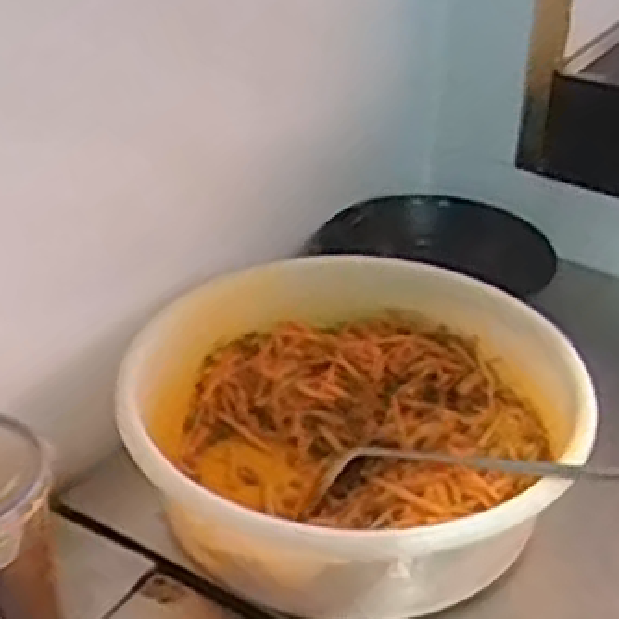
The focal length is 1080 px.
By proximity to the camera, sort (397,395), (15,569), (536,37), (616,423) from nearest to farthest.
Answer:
(15,569) → (397,395) → (616,423) → (536,37)

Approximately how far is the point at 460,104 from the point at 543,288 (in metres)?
0.28

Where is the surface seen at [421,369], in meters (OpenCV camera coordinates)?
(0.100, 0.054, 0.960)

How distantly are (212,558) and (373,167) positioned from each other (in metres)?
0.75

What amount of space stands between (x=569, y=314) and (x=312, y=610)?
0.50m

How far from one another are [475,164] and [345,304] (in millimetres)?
380

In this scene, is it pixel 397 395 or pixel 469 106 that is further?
pixel 469 106

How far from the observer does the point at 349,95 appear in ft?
4.61

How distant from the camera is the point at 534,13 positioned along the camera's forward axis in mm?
1146

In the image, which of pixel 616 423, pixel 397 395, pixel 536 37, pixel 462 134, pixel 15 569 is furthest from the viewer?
pixel 462 134

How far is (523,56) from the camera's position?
1181 millimetres

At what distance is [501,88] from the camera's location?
1.23m

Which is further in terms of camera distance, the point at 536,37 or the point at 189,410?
the point at 536,37

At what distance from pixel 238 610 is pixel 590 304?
1.744 ft

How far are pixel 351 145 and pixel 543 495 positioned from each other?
31.46 inches

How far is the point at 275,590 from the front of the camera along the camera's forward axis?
0.78 m

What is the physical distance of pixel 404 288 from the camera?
99.9 centimetres

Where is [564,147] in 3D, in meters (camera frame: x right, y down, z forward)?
(0.290, -0.184, 1.206)

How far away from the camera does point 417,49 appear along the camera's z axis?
1.29 meters

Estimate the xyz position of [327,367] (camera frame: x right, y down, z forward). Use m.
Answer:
(0.016, 0.052, 0.972)

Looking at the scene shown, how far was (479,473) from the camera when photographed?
2.607 feet

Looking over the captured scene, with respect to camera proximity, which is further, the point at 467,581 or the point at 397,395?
the point at 397,395

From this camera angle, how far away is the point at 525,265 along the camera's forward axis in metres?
1.15
